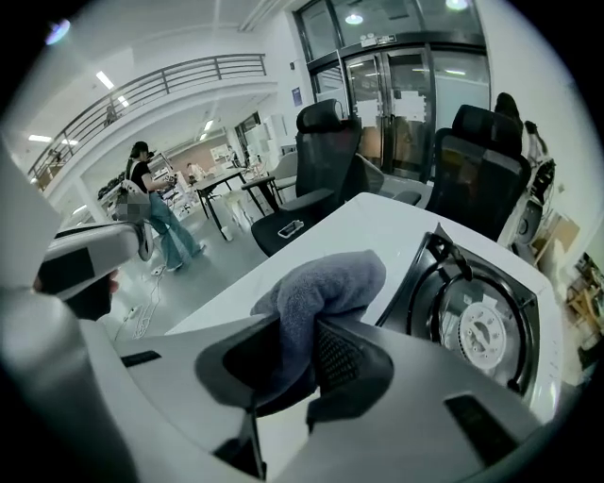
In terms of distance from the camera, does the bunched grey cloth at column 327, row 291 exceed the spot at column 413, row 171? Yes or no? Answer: No.
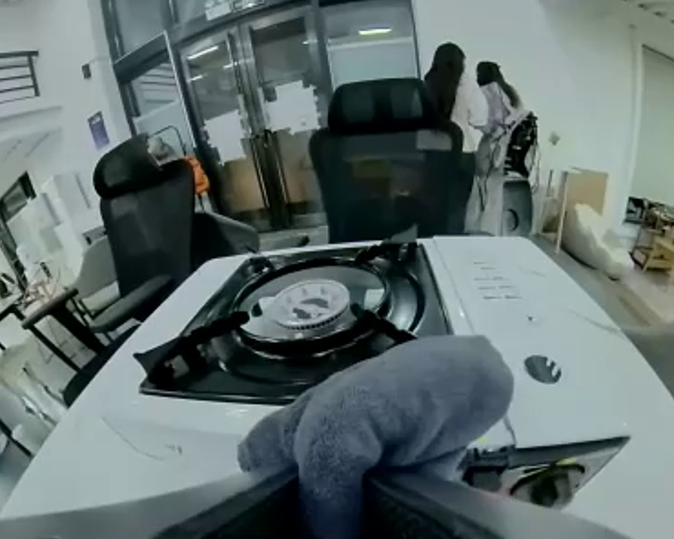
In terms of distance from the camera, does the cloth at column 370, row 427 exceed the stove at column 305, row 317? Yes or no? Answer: No.
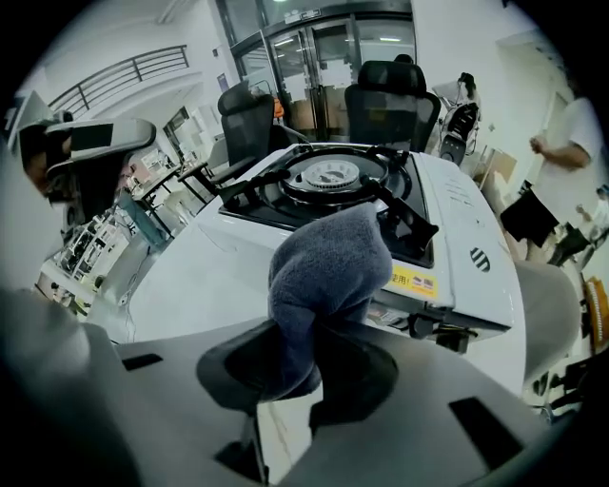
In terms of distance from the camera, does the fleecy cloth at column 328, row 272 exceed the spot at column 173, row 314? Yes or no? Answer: No.
